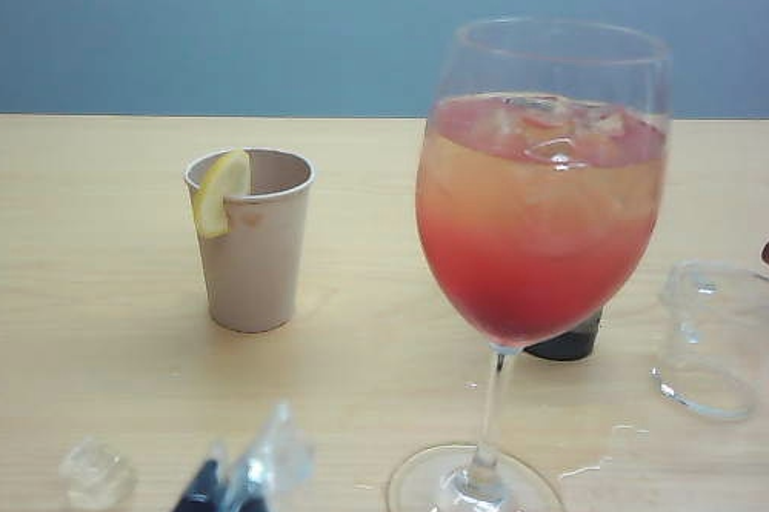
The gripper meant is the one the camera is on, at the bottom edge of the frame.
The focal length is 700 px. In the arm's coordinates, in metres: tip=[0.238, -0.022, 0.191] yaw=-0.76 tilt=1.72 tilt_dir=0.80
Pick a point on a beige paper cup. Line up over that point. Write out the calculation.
Beige paper cup: pixel (253, 256)
Spot straight below the gripper: below the picture
Gap right in the picture: about -0.016 m
Gap up in the picture: about 0.276 m
Picture right, in the arm's axes = (cos(yaw), sin(yaw)) = (cos(-0.76), sin(-0.76)) = (0.725, -0.689)
Picture up, in the arm's axes = (-sin(yaw), cos(yaw)) = (0.689, 0.725)
Move = gap right * picture right + gap up * picture up = -0.016 * (0.725, -0.689) + 0.276 * (0.689, 0.725) = (0.179, 0.211) m
Goal = tip + move = (0.238, -0.022) + (0.179, 0.211) = (0.417, 0.189) m
Length of the move = sqrt(0.179^2 + 0.211^2) = 0.277 m
Lined up to begin with (within 0.02 m)? 0.277 >= 0.02, so no
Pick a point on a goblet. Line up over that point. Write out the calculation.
Goblet: pixel (542, 225)
Spot straight below the gripper: below the picture
Gap right in the picture: about 0.082 m
Gap up in the picture: about 0.114 m
Picture right, in the arm's axes = (cos(yaw), sin(yaw)) = (cos(-0.76), sin(-0.76)) = (0.725, -0.689)
Picture up, in the arm's axes = (-sin(yaw), cos(yaw)) = (0.689, 0.725)
Move = gap right * picture right + gap up * picture up = 0.082 * (0.725, -0.689) + 0.114 * (0.689, 0.725) = (0.138, 0.026) m
Goal = tip + move = (0.238, -0.022) + (0.138, 0.026) = (0.376, 0.004) m
Length of the move = sqrt(0.138^2 + 0.026^2) = 0.140 m
Lined up to begin with (within 0.02 m)? 0.140 >= 0.02, so no
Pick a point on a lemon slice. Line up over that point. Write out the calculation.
Lemon slice: pixel (222, 192)
Spot straight below the gripper: below the picture
Gap right in the picture: about -0.030 m
Gap up in the picture: about 0.270 m
Picture right, in the arm's axes = (cos(yaw), sin(yaw)) = (cos(-0.76), sin(-0.76)) = (0.725, -0.689)
Picture up, in the arm's axes = (-sin(yaw), cos(yaw)) = (0.689, 0.725)
Move = gap right * picture right + gap up * picture up = -0.030 * (0.725, -0.689) + 0.270 * (0.689, 0.725) = (0.164, 0.216) m
Goal = tip + move = (0.238, -0.022) + (0.164, 0.216) = (0.402, 0.194) m
Length of the move = sqrt(0.164^2 + 0.216^2) = 0.271 m
Lined up to begin with (within 0.02 m)? 0.271 >= 0.02, so no
